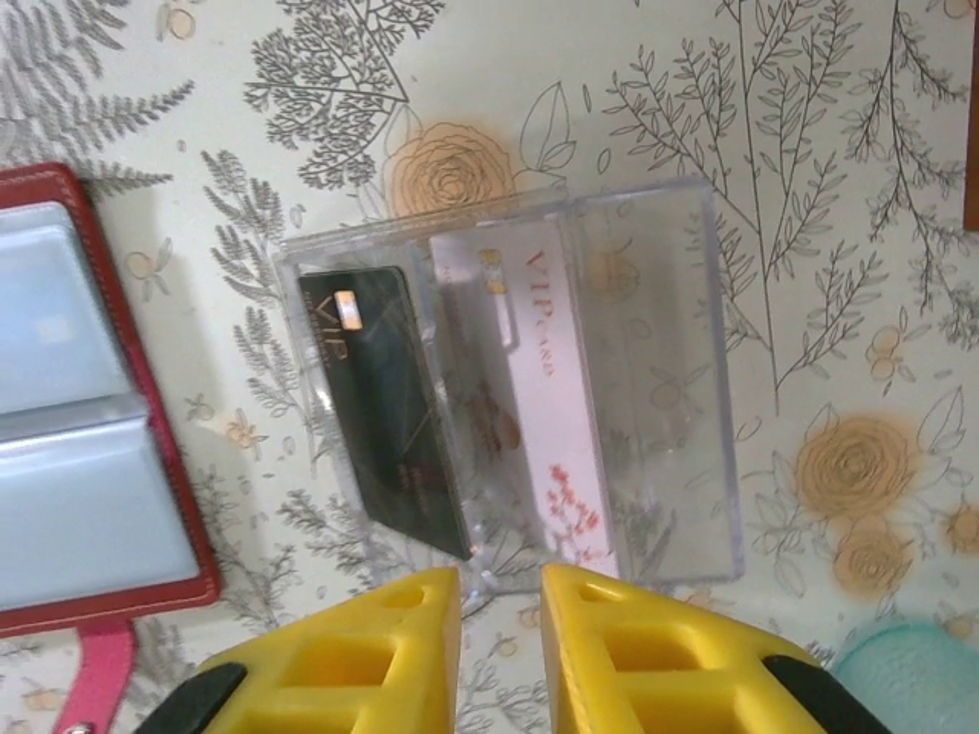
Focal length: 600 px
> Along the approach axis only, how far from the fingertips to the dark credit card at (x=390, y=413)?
~3.1 inches.
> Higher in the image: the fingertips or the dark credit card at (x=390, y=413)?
The dark credit card at (x=390, y=413).
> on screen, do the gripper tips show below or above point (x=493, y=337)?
Below.
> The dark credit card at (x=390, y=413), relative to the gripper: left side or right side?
Left.
